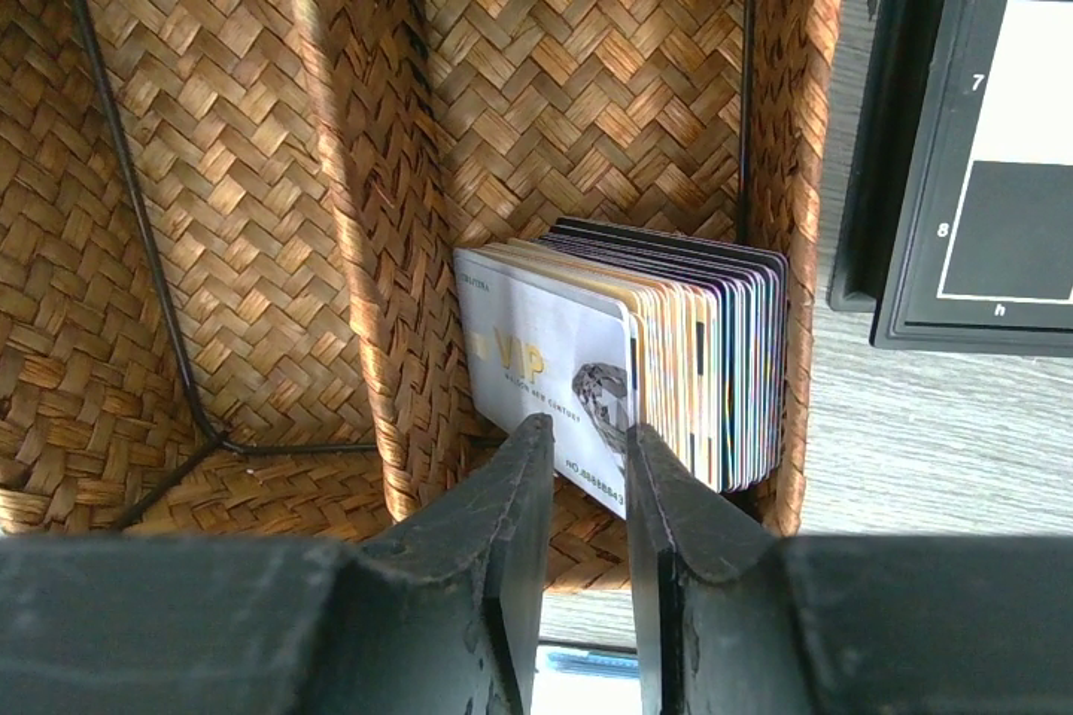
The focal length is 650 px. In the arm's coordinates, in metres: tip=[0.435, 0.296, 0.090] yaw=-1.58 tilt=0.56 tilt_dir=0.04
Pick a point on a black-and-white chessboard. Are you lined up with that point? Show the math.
Black-and-white chessboard: pixel (1063, 230)
Going straight down, the gripper lands at: (588, 417)
Offset right in the picture ≈ 0.123 m
Offset up in the picture ≈ 0.043 m
Picture right, in the arm's axes = (cos(yaw), sin(yaw)) = (cos(-1.58), sin(-1.58)) = (-0.009, -1.000)
Picture up, in the arm's axes = (-sin(yaw), cos(yaw)) = (1.000, -0.009)
Move = offset right · picture right + offset up · picture up = 0.123 · (-0.009, -1.000) + 0.043 · (1.000, -0.009) = (0.042, -0.123) m
Goal = tip + move = (0.435, 0.296) + (0.042, -0.123) = (0.477, 0.173) m
Distance to move = √(0.042² + (-0.123)²) = 0.130 m
Lined up (within 0.02 m)? 0.130 ≥ 0.02, so no
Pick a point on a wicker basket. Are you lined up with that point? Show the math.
Wicker basket: pixel (361, 133)
Going straight down, the gripper lands at: (588, 417)
Offset right in the picture ≈ -0.047 m
Offset up in the picture ≈ 0.067 m
Picture right, in the arm's axes = (cos(yaw), sin(yaw)) = (cos(-1.58), sin(-1.58)) = (-0.009, -1.000)
Picture up, in the arm's axes = (-sin(yaw), cos(yaw)) = (1.000, -0.009)
Move = offset right · picture right + offset up · picture up = -0.047 · (-0.009, -1.000) + 0.067 · (1.000, -0.009) = (0.067, 0.046) m
Goal = tip + move = (0.435, 0.296) + (0.067, 0.046) = (0.502, 0.342) m
Distance to move = √(0.067² + 0.046²) = 0.081 m
Lined up (within 0.02 m)? 0.081 ≥ 0.02, so no
